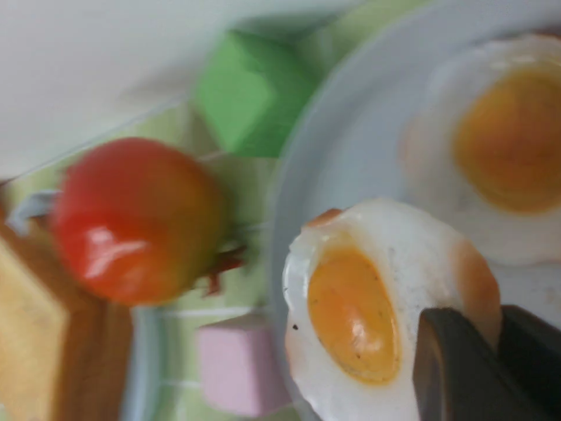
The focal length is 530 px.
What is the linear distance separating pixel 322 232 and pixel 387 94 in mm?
58

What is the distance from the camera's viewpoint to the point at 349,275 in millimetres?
149

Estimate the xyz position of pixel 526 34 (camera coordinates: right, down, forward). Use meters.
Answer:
(0.068, -0.049, 0.152)

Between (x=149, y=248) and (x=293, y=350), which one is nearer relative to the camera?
(x=293, y=350)

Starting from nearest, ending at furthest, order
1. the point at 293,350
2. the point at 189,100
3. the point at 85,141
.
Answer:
the point at 293,350, the point at 189,100, the point at 85,141

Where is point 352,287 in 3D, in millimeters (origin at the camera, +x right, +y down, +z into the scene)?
(20, 22, 149)

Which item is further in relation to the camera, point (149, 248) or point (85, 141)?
point (85, 141)

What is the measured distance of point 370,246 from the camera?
0.14 metres

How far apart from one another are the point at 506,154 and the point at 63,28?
149 millimetres

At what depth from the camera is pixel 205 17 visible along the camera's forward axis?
0.629ft

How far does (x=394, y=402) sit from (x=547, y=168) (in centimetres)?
7.7

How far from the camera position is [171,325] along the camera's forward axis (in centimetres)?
29.5

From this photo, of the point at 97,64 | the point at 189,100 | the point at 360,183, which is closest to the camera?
the point at 360,183

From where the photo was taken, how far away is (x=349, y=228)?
0.474 feet

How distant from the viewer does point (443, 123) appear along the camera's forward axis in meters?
0.17

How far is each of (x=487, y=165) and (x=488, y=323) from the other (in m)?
0.07

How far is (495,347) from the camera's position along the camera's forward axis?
0.10m

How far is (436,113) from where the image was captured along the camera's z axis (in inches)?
6.73

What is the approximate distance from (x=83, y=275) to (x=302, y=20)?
0.13m

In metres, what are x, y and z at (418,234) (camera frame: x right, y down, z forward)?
(0.032, 0.006, 0.126)

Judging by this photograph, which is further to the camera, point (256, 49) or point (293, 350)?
point (256, 49)

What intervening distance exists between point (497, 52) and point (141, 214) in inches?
5.34

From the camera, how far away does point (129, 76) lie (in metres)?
0.24
